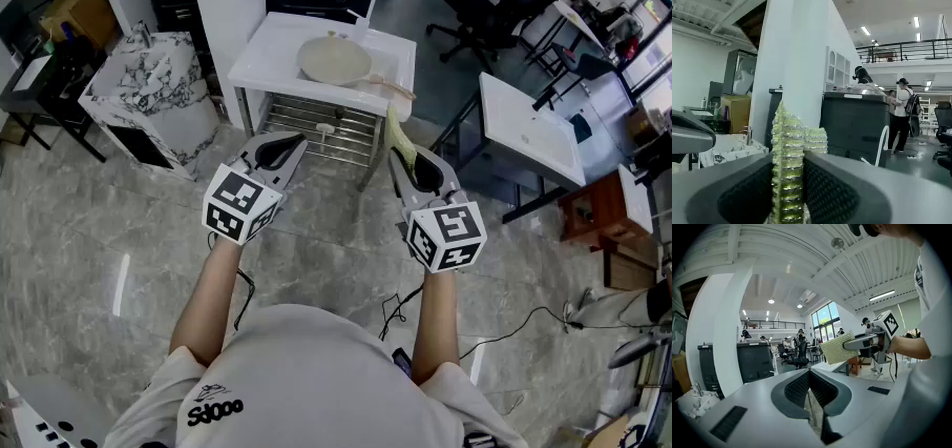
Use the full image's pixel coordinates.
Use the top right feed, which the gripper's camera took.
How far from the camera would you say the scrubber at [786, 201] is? 10.0 cm
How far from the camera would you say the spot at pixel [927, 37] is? 436.9 cm
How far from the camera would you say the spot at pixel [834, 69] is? 247.4 cm
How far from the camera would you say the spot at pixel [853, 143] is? 110.0 cm
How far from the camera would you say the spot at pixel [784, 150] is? 9.9 cm
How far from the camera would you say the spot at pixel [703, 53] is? 302.8 cm
